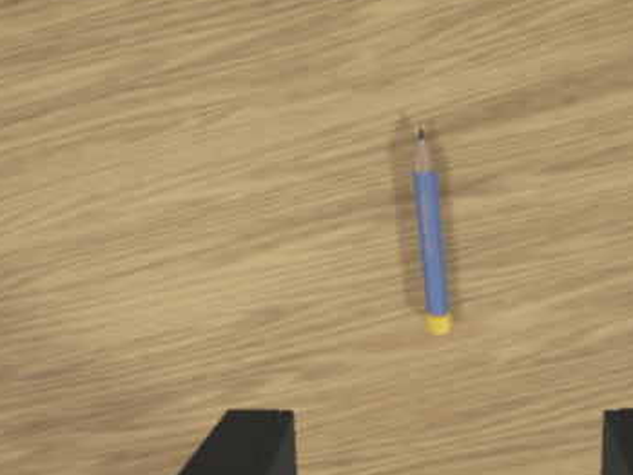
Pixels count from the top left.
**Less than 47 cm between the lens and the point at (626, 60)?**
Yes.

